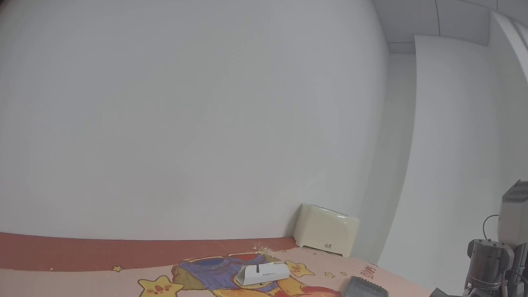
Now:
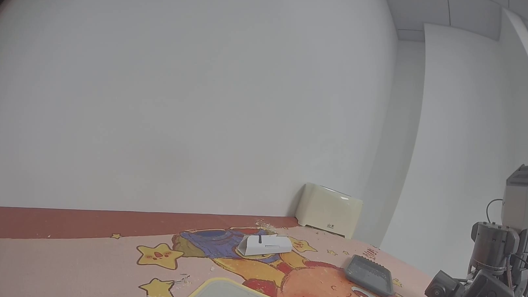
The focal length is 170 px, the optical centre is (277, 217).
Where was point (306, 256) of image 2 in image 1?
[303, 281]
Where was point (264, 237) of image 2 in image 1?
[261, 266]
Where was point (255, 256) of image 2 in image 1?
[253, 285]
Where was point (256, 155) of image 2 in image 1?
[252, 180]
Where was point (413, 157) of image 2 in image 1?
[408, 170]
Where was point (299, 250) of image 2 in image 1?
[296, 275]
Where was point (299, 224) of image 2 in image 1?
[297, 245]
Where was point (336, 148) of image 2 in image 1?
[331, 167]
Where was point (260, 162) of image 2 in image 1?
[257, 187]
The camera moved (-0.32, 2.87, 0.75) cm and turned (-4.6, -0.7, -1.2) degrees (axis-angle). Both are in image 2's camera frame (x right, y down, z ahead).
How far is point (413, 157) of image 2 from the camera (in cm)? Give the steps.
Same point in image 1: (408, 170)
Lens distortion: too large to triangulate
Depth by eye ≈ 98.2 cm
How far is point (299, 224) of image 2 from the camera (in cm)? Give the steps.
Same point in image 1: (297, 245)
Lens distortion: small
Corrected for the turn = (297, 245) rotated by (4.6, 0.7, 1.2) degrees = (298, 232)
Parallax in y = 232 − 224 = 8 px, too small to triangulate
Depth by eye ≈ 61.8 cm
